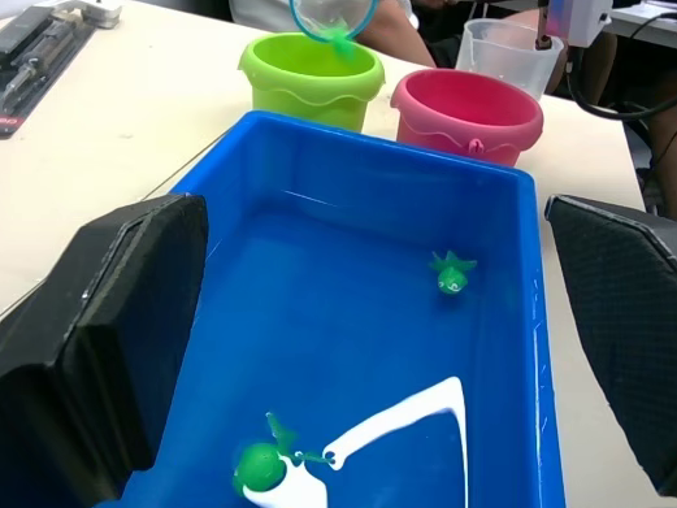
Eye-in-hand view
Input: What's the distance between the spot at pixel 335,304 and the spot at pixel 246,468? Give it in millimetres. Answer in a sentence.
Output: The spot at pixel 246,468 lies at a distance from the spot at pixel 335,304 of about 118mm.
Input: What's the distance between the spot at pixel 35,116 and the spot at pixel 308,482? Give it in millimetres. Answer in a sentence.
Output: The spot at pixel 308,482 lies at a distance from the spot at pixel 35,116 of about 431mm.
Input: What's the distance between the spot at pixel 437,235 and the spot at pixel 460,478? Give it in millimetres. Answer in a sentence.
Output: The spot at pixel 460,478 lies at a distance from the spot at pixel 437,235 of about 160mm.
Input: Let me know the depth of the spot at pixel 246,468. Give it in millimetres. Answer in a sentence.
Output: The estimated depth of the spot at pixel 246,468 from the camera is 204mm.
